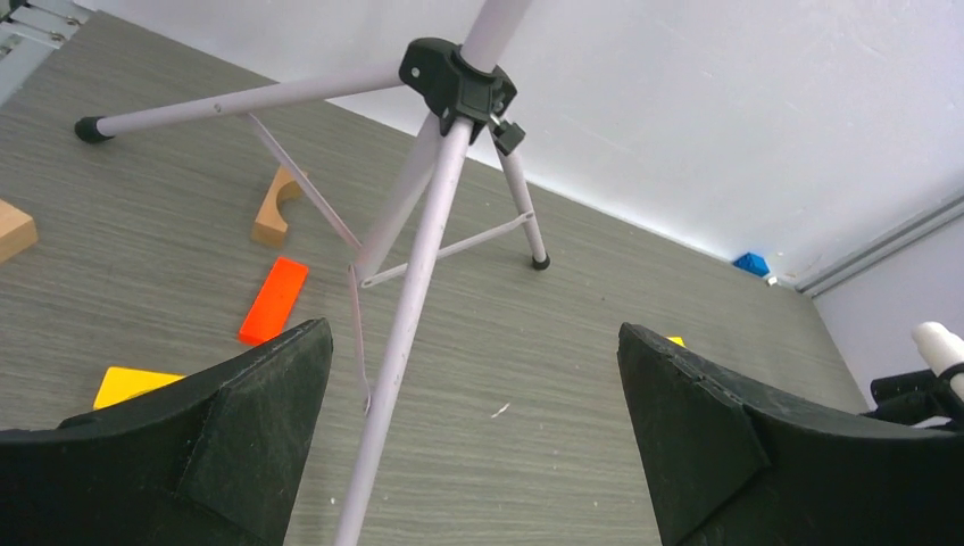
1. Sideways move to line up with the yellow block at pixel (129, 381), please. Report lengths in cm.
Estimate: 20.4 cm left.
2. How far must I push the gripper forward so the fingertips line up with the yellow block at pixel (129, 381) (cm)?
Estimated 5.4 cm.
